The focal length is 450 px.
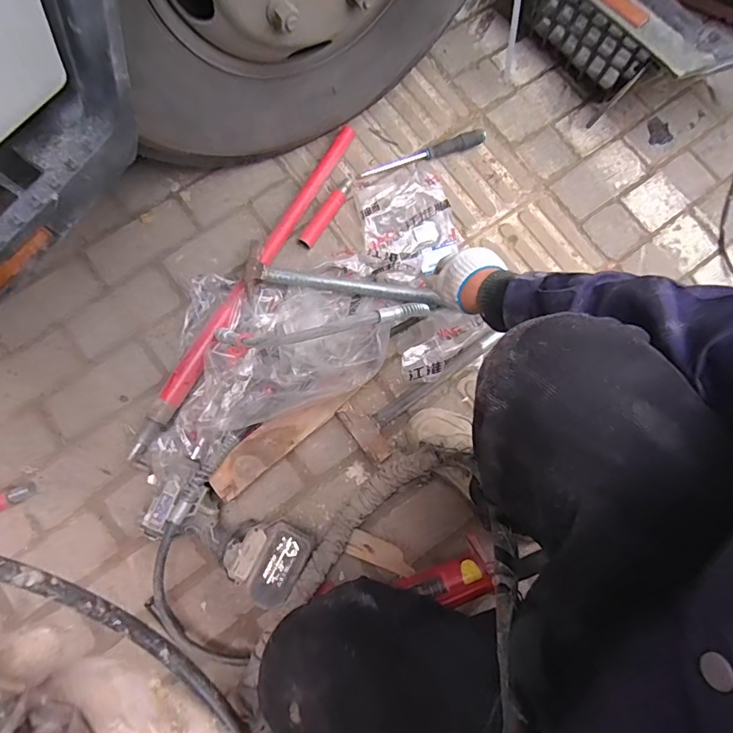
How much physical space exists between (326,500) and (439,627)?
31.0 cm

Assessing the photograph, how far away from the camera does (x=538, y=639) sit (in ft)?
1.112

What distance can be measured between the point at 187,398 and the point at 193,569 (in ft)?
0.917

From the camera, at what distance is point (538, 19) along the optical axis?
2.975 feet

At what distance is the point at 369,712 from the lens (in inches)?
16.89

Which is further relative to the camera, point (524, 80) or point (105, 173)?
point (524, 80)

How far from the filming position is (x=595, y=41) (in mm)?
861

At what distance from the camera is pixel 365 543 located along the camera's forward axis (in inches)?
29.01

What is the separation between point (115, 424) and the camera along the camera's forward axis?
2.543ft

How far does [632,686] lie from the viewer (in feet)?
0.736

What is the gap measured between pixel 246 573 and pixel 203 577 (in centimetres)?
11.5

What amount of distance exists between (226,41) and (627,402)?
0.642 meters

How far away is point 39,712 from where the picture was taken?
138 mm

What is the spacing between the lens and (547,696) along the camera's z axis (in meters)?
0.329

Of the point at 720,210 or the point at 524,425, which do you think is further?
the point at 720,210

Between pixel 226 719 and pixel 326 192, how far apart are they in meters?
0.822

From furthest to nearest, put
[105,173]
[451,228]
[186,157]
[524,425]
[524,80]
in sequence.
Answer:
[524,80] → [451,228] → [186,157] → [105,173] → [524,425]

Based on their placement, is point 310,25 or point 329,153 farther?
point 329,153

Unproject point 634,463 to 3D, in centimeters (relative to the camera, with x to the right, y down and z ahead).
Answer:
(16.4, 6.0, 27.8)

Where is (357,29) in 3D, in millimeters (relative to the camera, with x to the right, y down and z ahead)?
(-13, -508, 682)

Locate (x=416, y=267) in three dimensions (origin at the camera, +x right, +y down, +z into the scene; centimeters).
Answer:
(8.6, -17.0, 78.0)

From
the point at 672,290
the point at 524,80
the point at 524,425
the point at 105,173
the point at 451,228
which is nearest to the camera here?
the point at 524,425

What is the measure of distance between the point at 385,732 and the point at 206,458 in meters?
0.447
